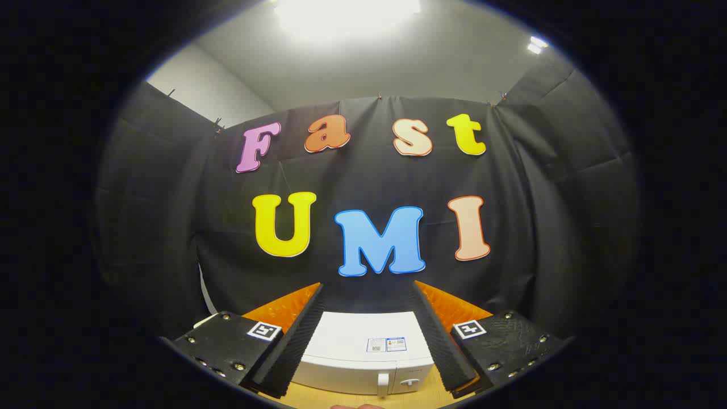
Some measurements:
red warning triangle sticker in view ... no
the small sticker at (391, 344) z distance from camera ... 13 in
black cloth wall (x, y) ... (363, 182)
